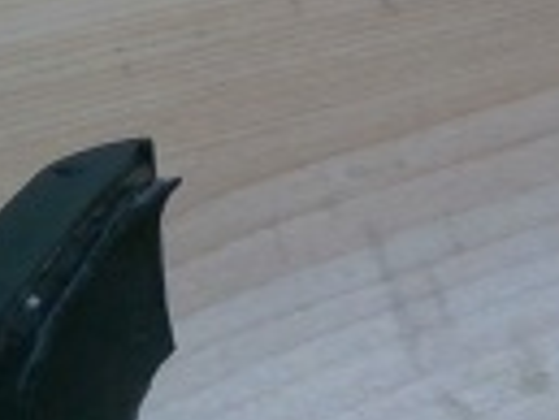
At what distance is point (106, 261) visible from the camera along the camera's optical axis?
86mm

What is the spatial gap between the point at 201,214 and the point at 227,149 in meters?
0.02

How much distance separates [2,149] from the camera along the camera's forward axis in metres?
0.22

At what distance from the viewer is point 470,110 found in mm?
211

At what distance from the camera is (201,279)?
19.9 cm

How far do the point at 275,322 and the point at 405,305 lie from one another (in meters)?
0.03

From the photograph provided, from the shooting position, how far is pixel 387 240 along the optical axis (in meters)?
0.20

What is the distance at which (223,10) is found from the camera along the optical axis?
228mm

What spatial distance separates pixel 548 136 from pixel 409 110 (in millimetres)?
32

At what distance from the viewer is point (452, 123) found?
0.688 feet

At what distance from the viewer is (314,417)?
7.29 inches

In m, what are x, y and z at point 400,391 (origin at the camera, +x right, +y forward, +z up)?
(0.024, 0.186, -0.035)

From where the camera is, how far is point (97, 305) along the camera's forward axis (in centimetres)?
8.5

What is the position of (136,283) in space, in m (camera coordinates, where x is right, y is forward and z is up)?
(-0.013, 0.094, -0.007)

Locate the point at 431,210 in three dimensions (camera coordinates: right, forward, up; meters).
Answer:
(0.033, 0.201, 0.000)
